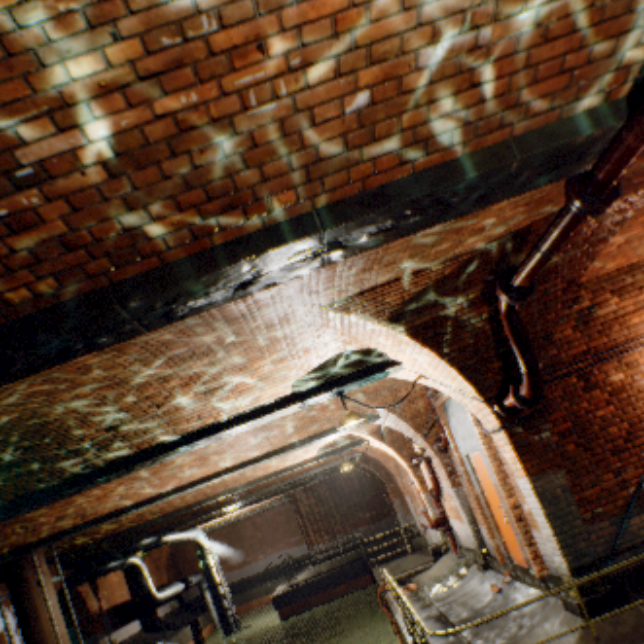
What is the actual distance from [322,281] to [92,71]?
3.34m

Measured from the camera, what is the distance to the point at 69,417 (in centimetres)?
684

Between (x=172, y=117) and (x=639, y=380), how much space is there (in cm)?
753

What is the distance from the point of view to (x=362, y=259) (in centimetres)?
557

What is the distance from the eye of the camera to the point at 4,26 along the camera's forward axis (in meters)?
2.38

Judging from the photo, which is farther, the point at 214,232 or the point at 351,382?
the point at 351,382

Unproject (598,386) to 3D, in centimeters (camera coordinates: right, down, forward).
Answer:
(376, 91, 834)

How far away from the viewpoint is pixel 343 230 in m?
3.86

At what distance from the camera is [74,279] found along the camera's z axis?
357 cm

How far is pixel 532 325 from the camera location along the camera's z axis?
308 inches

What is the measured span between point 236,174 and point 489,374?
5.41 meters

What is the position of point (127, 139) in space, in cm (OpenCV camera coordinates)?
(-87, -79, 297)

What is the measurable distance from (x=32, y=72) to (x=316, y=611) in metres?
29.7

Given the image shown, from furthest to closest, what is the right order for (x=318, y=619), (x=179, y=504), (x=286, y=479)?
(x=318, y=619), (x=286, y=479), (x=179, y=504)

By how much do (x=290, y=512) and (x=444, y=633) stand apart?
37405 mm

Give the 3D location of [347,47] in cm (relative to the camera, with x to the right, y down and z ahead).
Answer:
(12, -119, 299)

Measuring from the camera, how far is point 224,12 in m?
2.65

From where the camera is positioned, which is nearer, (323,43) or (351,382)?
(323,43)

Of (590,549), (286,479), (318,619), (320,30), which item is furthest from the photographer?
(318,619)

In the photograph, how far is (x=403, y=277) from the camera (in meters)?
6.71

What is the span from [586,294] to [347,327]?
3.68 meters

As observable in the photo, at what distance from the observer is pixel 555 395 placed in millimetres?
8318

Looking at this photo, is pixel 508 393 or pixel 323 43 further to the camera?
pixel 508 393
